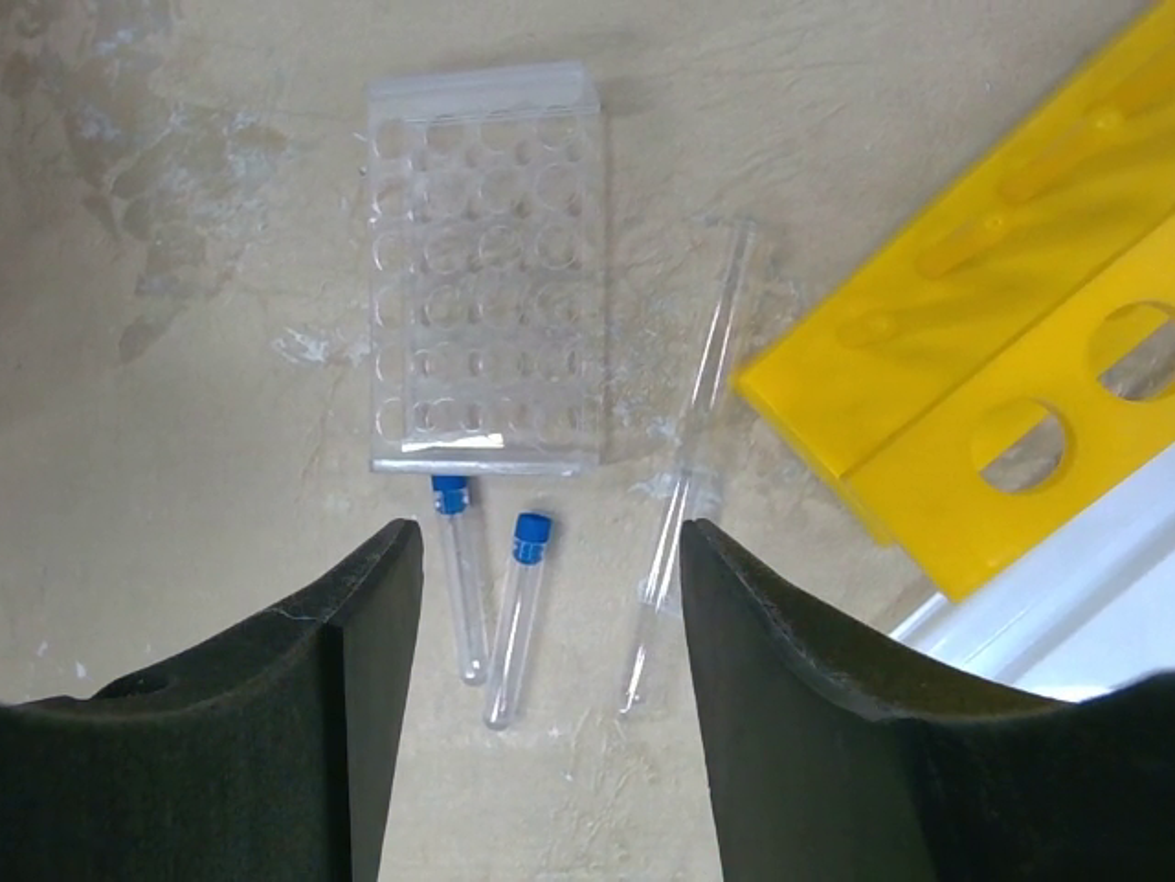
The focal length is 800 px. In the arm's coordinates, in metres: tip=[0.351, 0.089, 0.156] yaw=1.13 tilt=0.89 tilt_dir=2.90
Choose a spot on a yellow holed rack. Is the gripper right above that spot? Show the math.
Yellow holed rack: at (1060, 256)
Going straight down, the gripper lands at: (647, 484)
Gap right in the picture ≈ 0.124 m
Gap up in the picture ≈ 0.071 m
Picture right, in the arm's axes = (cos(yaw), sin(yaw)) = (cos(1.13), sin(1.13)) = (0.427, 0.904)
Picture up, in the arm's axes = (-sin(yaw), cos(yaw)) = (-0.904, 0.427)
Move = gap right × picture right + gap up × picture up = 0.124 × (0.427, 0.904) + 0.071 × (-0.904, 0.427) = (-0.011, 0.142) m
Goal = tip + move = (0.351, 0.089) + (-0.011, 0.142) = (0.340, 0.231) m
Distance to move = √((-0.011)² + 0.142²) = 0.142 m
Lined up (within 0.02 m)? 0.142 ≥ 0.02, so no
